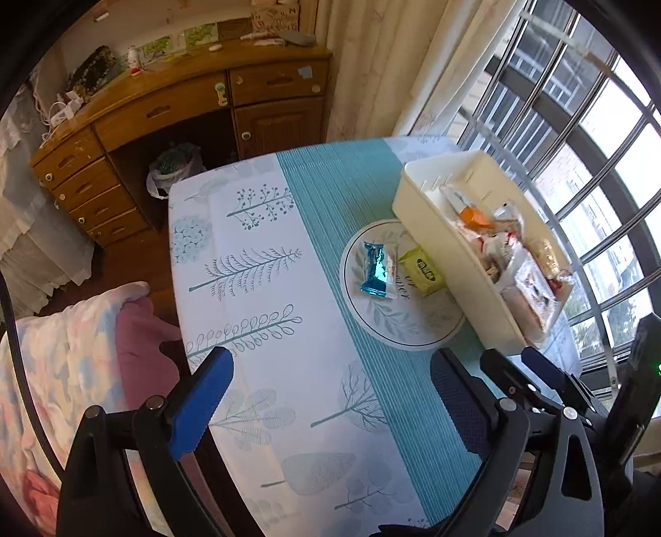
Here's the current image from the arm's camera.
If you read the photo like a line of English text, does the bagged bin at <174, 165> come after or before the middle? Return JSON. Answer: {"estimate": "before"}
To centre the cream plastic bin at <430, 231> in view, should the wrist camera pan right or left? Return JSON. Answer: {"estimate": "right"}
